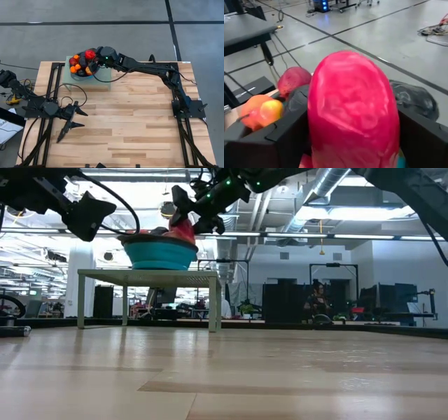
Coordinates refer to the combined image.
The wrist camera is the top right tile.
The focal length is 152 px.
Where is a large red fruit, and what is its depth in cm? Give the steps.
Pixel: (350, 107)
Opposite edges: (307, 109), (397, 109)
Span in the image = 397 − 307 = 90 px
True span ≈ 4.8 cm
Depth = focal length × true span / span in the image = 152 × 4.8 / 90 = 8.1 cm
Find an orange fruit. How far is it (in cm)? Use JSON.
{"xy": [262, 112], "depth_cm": 15.5}
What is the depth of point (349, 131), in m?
0.072
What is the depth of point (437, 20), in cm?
317.2
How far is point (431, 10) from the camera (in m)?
3.693
